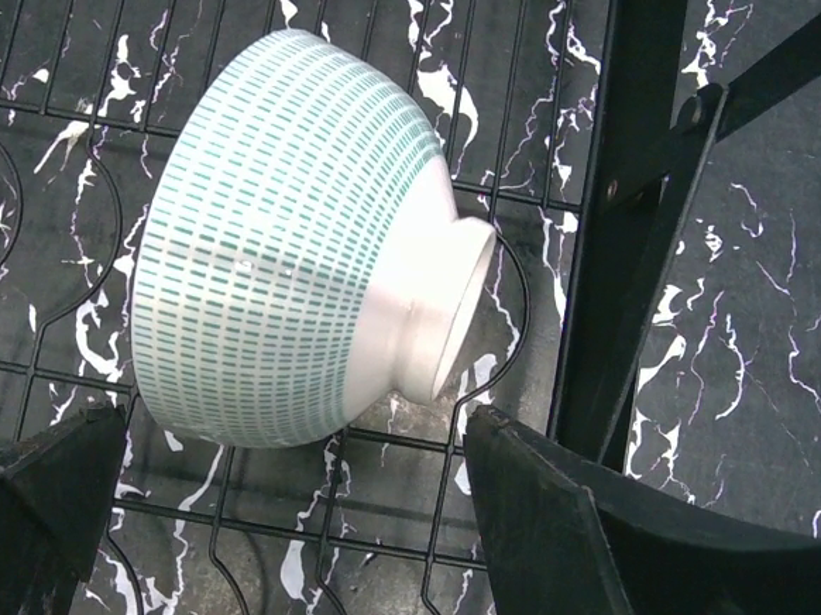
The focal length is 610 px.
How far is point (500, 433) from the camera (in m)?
0.121
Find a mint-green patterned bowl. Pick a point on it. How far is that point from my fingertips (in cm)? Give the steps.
Where the fingertips would meet: at (290, 417), depth ≈ 14.9 cm
Mint-green patterned bowl: at (311, 268), depth ≈ 12.3 cm
Forward = object depth − fingertip depth = 12.3 − 14.9 = -2.6 cm
Right of the fingertips ≈ 0.6 cm
Down from the fingertips ≈ -3.3 cm
Distance = √(forward² + right² + down²) = √((-2.6)² + 0.6² + (-3.3)²) = 4.2 cm
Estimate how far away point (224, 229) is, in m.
0.120
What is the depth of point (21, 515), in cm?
9.9
